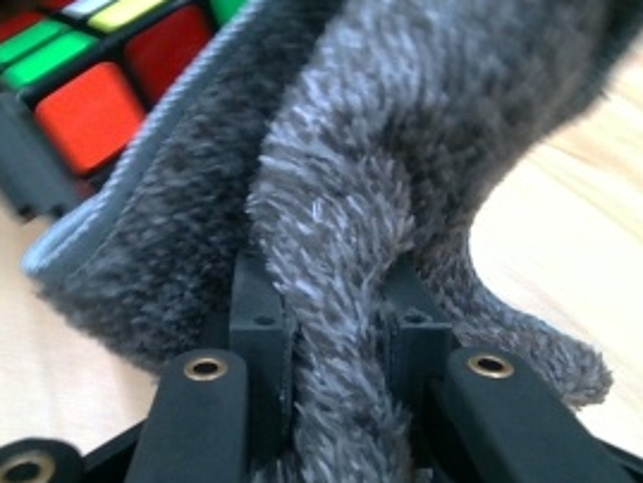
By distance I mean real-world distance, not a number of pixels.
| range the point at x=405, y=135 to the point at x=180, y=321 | 52mm |
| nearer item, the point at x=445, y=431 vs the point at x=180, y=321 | The point at x=445, y=431 |
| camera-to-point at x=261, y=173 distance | 86mm |
